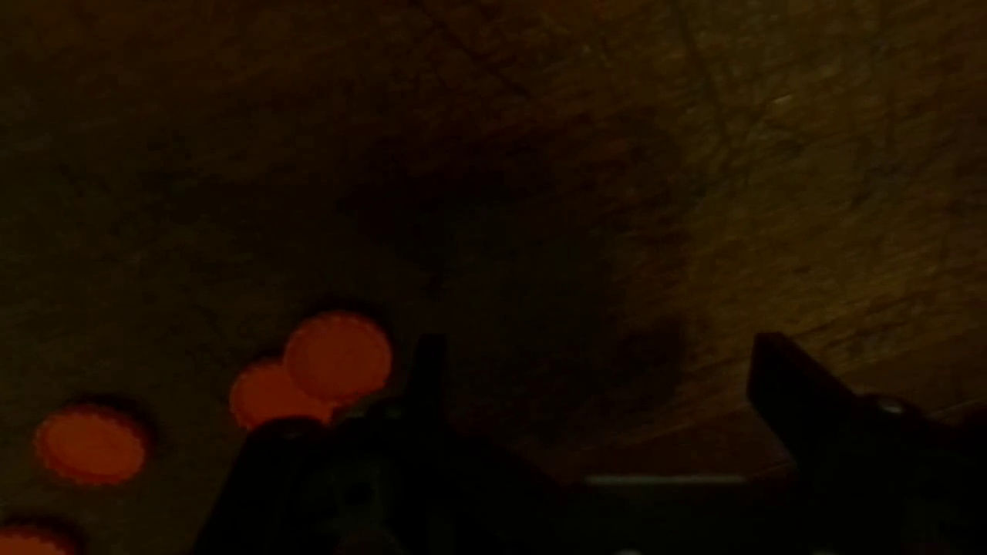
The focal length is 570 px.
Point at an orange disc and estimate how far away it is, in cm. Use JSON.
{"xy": [337, 351], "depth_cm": 16.9}
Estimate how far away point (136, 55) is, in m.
0.13
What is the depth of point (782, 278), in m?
0.18
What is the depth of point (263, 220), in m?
0.15
